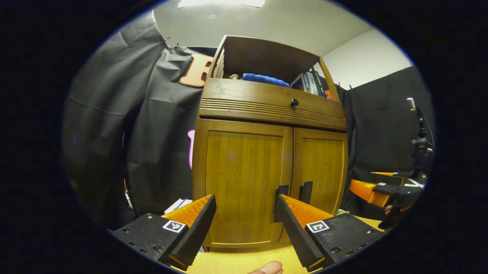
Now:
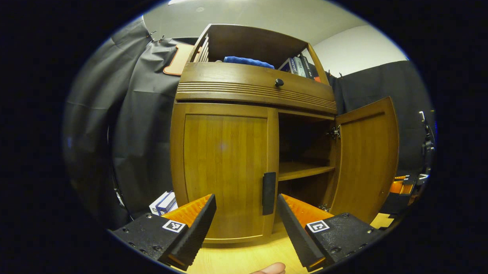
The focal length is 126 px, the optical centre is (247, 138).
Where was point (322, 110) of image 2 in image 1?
[332, 127]
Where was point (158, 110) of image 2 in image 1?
[175, 120]
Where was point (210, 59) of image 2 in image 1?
[225, 72]
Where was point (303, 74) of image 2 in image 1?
[315, 91]
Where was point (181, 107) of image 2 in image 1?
[204, 123]
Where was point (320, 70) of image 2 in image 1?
[331, 85]
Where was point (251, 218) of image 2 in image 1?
[261, 225]
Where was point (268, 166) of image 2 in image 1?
[282, 179]
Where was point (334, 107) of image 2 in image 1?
[344, 124]
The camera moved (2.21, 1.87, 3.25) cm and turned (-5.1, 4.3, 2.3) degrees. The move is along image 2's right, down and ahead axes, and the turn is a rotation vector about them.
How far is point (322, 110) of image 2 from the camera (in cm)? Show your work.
Match in image 1: (332, 127)
Lens distortion: too large to triangulate
Depth by eye ≈ 37.4 cm
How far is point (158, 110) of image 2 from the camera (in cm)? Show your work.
Match in image 1: (175, 120)
Lens distortion: too large to triangulate
Depth by eye ≈ 51.0 cm
